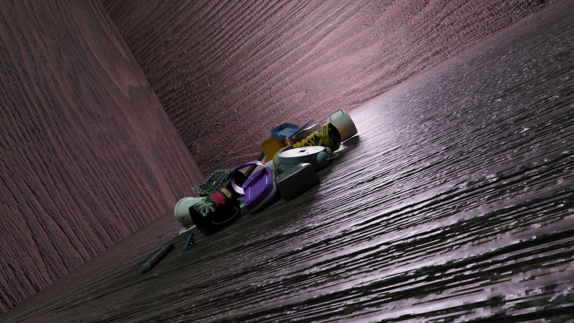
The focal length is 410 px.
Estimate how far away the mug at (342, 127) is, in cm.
132.6
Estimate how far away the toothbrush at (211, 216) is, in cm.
117.6
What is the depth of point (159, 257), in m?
1.028
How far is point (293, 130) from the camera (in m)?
1.339
